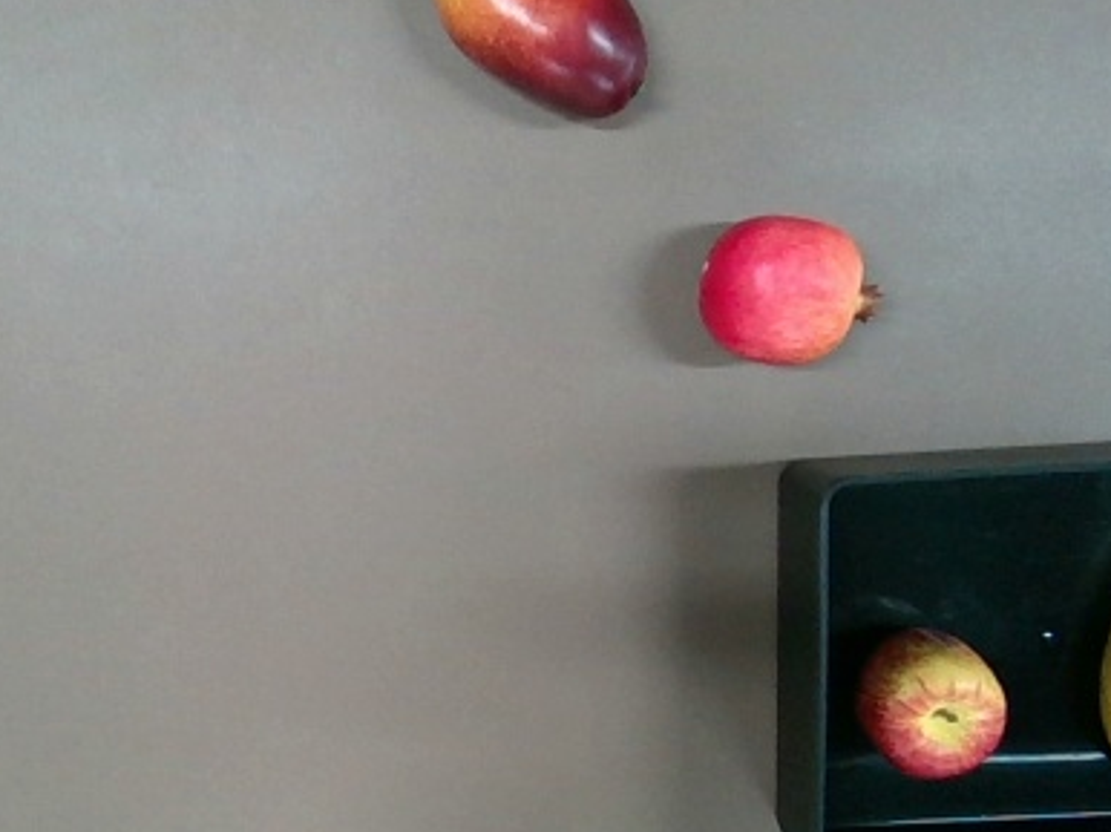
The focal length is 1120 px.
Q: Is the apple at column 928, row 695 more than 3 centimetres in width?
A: Yes.
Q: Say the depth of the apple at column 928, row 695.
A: 57.3 centimetres.
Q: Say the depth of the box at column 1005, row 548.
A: 62.5 centimetres.
